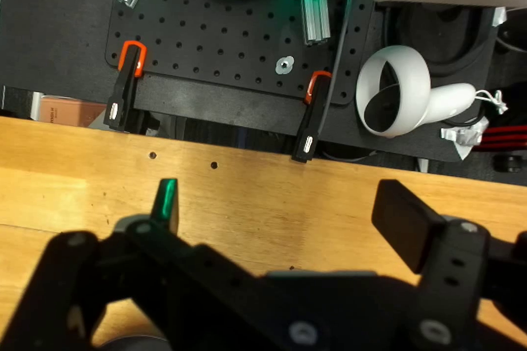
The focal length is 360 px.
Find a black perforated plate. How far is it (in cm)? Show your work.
Location: (217, 39)
Opposite edges: (106, 46), (336, 46)
Span in the image = 336 - 106 = 230 px
True span ~ 28.6 cm
Distance from the camera = focal length * true span / span in the image = 360 * 28.6 / 230 = 44.8 cm
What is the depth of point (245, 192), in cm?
47.3
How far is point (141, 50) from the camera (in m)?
0.450
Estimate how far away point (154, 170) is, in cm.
48.2
